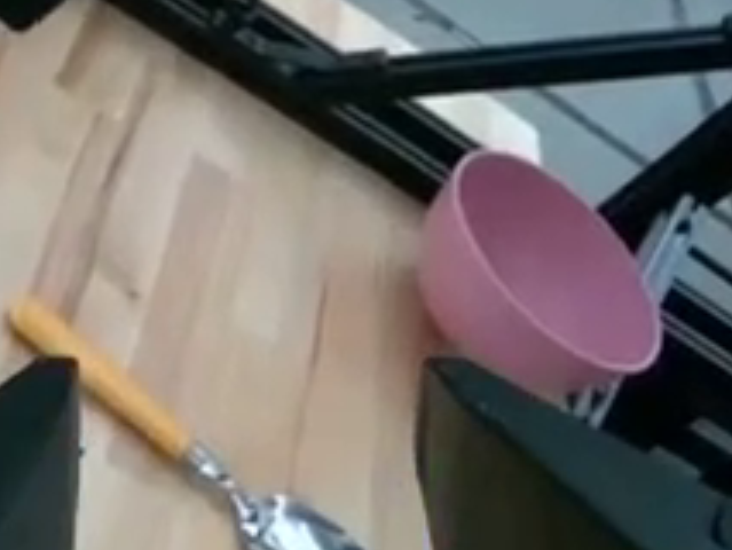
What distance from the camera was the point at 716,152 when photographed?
27.85 inches

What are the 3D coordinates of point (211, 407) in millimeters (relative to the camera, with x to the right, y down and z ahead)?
(-72, 61, 512)

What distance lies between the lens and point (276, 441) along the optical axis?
52.7 centimetres

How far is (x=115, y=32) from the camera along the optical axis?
63.2 cm

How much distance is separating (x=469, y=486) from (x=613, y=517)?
2.1 centimetres

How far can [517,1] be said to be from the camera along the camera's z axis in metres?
3.310

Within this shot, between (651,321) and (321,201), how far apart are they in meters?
0.199

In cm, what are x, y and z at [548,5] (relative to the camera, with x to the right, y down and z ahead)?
(52.4, -80.3, 341.1)

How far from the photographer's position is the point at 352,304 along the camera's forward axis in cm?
62.7

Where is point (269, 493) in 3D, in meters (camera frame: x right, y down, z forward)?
(-0.045, 0.097, 0.505)

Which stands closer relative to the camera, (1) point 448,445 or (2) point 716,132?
(1) point 448,445

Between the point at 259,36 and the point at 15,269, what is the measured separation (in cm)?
26.8

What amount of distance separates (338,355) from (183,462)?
0.134 meters

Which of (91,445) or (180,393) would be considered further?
(180,393)

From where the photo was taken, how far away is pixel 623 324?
0.677m

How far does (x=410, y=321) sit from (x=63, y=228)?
0.222 m

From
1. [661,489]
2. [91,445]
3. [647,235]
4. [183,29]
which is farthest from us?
[647,235]

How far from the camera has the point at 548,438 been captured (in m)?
0.090

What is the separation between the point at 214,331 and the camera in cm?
54.2

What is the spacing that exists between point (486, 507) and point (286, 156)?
1.924 ft

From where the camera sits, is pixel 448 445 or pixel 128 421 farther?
pixel 128 421

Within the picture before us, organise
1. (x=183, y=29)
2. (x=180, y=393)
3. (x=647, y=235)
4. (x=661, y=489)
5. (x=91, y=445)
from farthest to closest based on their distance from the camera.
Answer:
(x=647, y=235) > (x=183, y=29) > (x=180, y=393) > (x=91, y=445) > (x=661, y=489)

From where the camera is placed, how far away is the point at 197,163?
609mm
